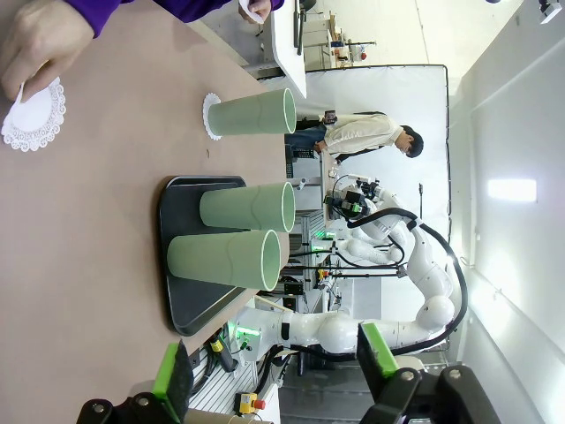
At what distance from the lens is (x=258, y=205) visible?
513 mm

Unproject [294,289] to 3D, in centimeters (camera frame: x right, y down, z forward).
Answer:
(14.2, 56.3, 254.2)

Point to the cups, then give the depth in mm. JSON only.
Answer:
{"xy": [251, 113], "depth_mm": 577}

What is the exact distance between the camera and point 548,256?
2.266 metres

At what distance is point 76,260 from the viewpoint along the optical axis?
30.0cm

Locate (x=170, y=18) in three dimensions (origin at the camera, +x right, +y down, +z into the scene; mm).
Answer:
(-181, -342, 452)

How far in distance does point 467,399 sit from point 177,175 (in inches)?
20.03

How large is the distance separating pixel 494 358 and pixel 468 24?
14.485 ft

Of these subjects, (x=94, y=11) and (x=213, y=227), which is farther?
(x=213, y=227)

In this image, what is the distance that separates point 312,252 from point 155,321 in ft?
6.820

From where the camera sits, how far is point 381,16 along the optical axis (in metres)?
3.600

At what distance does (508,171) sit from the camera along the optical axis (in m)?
3.026

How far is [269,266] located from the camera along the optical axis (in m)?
0.478

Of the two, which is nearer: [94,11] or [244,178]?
[94,11]

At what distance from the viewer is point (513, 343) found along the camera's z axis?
277.9 cm

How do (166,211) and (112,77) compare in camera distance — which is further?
(166,211)

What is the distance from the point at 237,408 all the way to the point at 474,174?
436.1 cm

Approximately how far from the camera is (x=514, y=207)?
9.659ft
